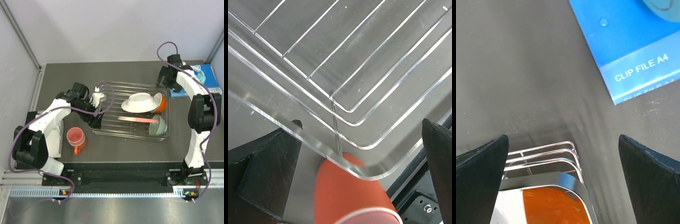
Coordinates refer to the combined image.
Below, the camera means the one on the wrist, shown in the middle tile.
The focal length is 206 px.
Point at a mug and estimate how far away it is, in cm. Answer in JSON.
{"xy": [352, 193], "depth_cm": 19.1}
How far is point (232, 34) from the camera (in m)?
0.184
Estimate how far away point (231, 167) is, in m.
0.070
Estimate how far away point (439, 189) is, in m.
0.116
